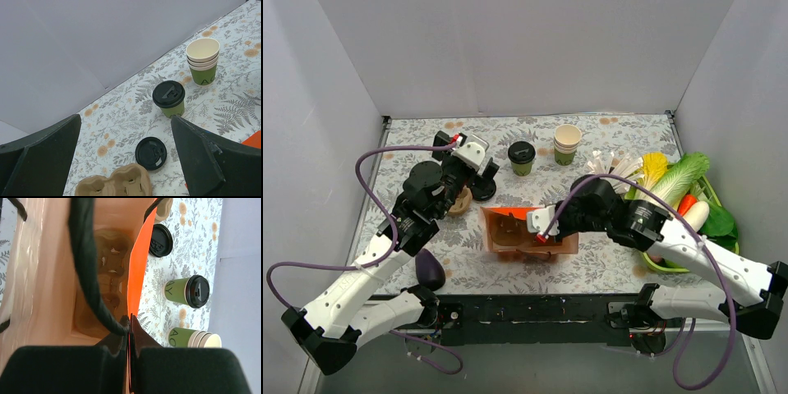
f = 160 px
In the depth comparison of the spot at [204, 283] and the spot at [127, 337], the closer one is the spot at [127, 337].
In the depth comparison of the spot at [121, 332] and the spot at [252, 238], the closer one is the spot at [121, 332].
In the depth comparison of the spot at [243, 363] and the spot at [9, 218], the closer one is the spot at [9, 218].
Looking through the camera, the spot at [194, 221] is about 57 centimetres away.
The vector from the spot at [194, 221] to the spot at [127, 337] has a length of 61 centimetres.
